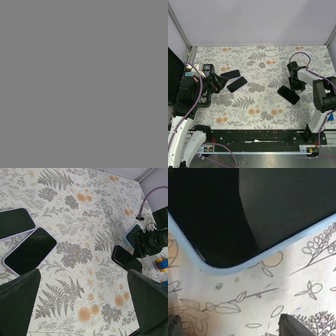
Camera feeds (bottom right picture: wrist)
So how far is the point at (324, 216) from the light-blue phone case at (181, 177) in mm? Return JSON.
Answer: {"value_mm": 51}
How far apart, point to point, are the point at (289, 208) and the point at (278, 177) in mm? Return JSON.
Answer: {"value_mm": 12}
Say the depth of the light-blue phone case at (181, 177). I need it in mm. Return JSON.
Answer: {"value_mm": 105}
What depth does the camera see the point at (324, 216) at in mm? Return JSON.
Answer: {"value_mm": 130}
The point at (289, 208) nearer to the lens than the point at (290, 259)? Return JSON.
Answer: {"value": true}
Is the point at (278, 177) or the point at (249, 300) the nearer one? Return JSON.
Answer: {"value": "point at (278, 177)"}
